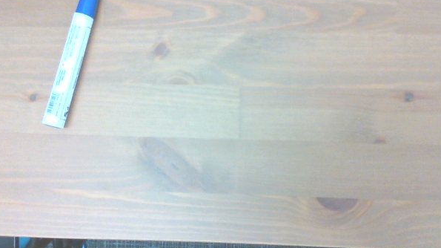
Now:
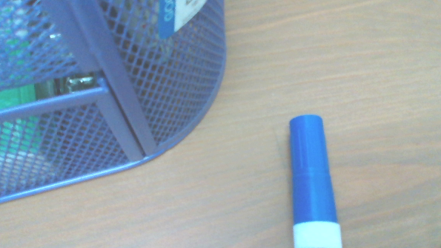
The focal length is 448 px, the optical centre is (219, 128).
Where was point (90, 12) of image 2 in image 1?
out of view
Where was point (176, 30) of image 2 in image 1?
out of view
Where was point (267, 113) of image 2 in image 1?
out of view
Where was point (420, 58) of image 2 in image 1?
out of view
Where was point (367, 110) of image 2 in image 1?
out of view
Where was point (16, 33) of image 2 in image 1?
out of view
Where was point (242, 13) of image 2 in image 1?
out of view
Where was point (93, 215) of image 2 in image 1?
out of view
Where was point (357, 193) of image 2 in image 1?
[133, 15]
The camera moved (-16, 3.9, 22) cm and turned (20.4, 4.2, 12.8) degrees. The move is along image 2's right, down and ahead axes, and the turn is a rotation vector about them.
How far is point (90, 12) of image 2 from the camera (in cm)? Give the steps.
Same point in image 1: out of view, so can't triangulate
Depth by eye ≈ 9.4 cm
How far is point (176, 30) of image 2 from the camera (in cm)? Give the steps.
Same point in image 1: out of view, so can't triangulate
Depth by eye ≈ 11.9 cm
